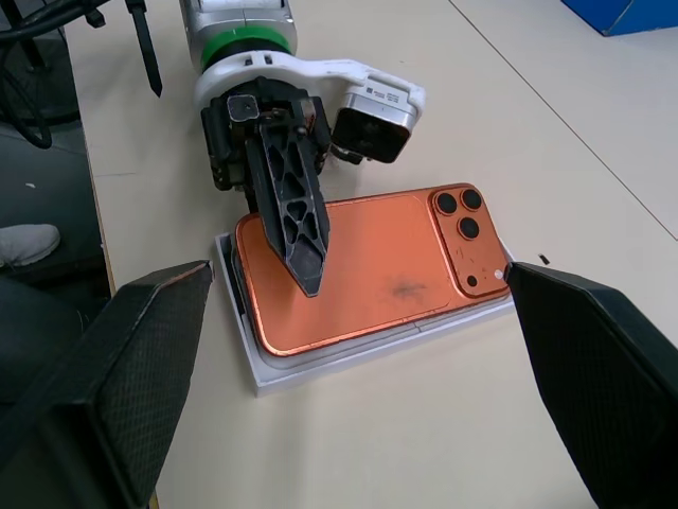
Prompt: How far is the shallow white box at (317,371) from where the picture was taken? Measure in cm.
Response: 21.9 cm

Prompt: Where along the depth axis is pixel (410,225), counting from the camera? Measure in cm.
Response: 25.0 cm

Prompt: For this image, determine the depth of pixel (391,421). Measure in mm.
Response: 216 mm

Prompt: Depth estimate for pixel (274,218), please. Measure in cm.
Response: 18.1 cm

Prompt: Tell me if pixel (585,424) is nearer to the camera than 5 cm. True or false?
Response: false

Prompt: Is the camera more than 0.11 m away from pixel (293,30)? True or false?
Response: true

